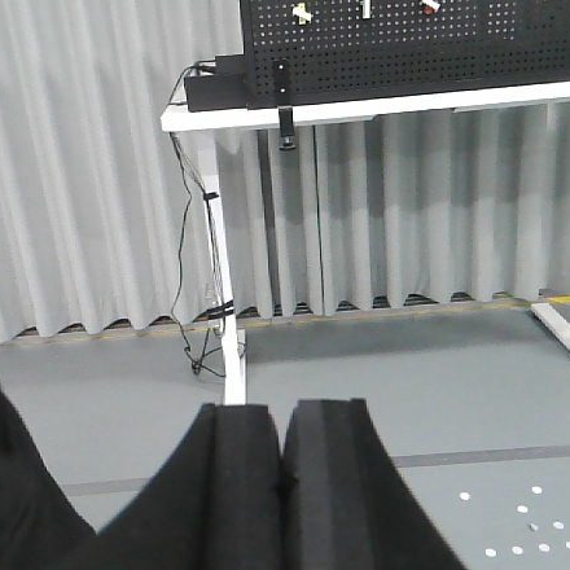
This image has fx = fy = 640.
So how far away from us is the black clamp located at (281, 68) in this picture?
About 50.8 inches.
